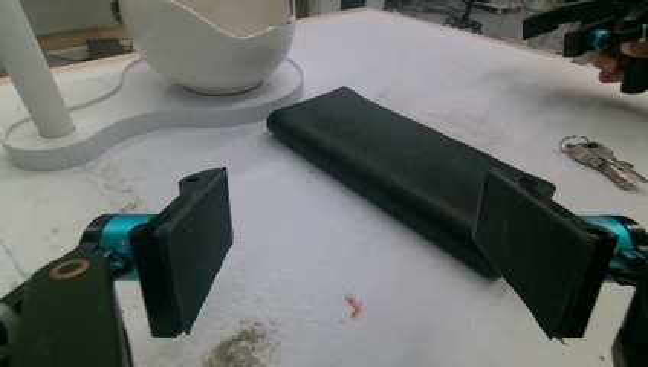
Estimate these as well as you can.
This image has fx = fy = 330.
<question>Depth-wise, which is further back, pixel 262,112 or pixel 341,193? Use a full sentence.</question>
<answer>Given pixel 262,112 and pixel 341,193, the farther one from the lens is pixel 262,112.</answer>
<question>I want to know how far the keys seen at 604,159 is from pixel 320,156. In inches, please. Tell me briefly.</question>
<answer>Straight-line distance, the keys seen at 604,159 to pixel 320,156: 9 inches.</answer>
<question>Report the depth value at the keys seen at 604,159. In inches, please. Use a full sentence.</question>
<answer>The distance from the camera to the keys seen at 604,159 is 11 inches.</answer>
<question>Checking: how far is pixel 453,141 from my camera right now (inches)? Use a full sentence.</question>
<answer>Pixel 453,141 appears at a camera distance of 10 inches.</answer>
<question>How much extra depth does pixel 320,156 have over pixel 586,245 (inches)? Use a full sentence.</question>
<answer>Depth-wise, pixel 320,156 exceeds pixel 586,245 by 6 inches.</answer>
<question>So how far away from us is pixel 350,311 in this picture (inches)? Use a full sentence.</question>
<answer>Relative to the camera, pixel 350,311 sits at a depth of 6 inches.</answer>
